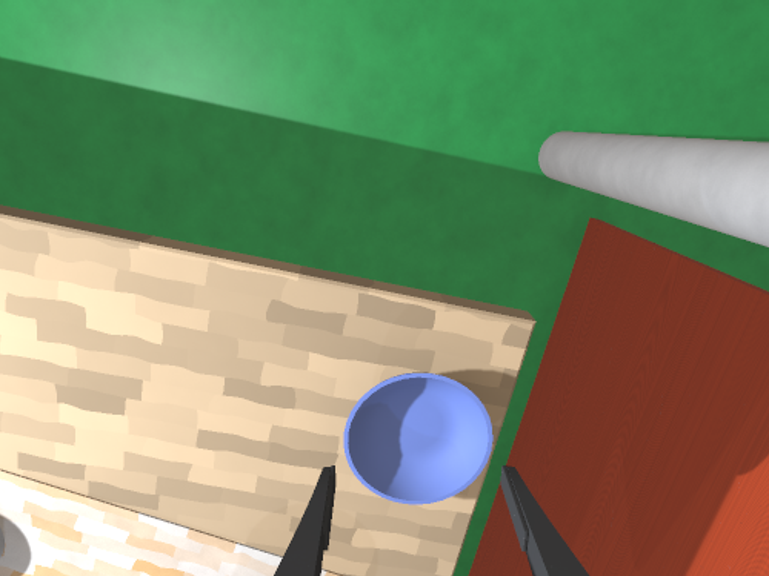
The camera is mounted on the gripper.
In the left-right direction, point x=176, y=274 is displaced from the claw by 14.2 cm left.
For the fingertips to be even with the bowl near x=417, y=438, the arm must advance 22.9 cm.
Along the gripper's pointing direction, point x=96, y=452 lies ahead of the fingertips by 22.8 cm.
